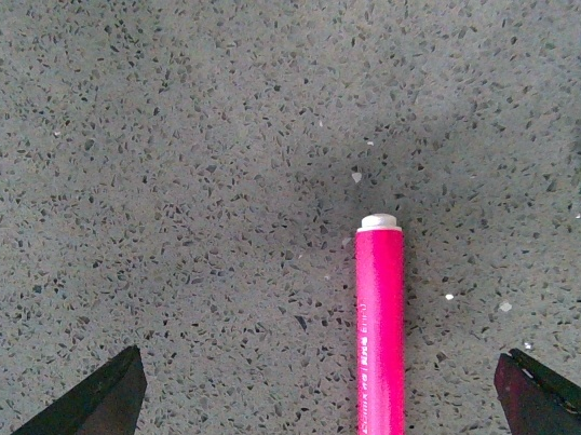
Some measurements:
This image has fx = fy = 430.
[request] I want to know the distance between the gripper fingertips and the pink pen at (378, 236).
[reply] The pink pen at (378, 236) is located 5.6 cm from the end effector's fingertips.
